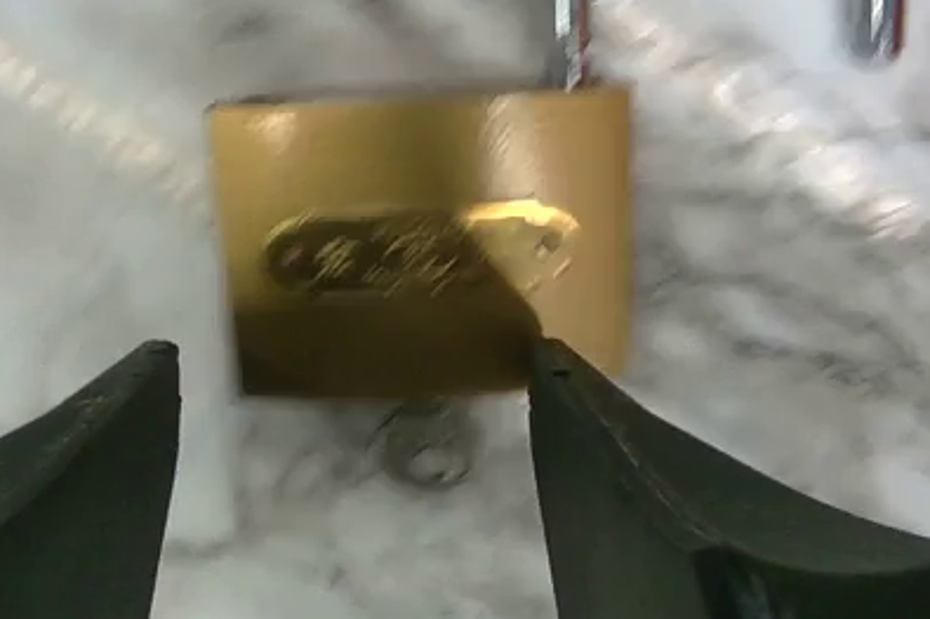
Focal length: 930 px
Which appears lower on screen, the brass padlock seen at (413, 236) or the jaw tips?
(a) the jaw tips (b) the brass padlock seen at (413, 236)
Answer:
a
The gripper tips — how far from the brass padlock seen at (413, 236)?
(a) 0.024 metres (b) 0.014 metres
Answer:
a
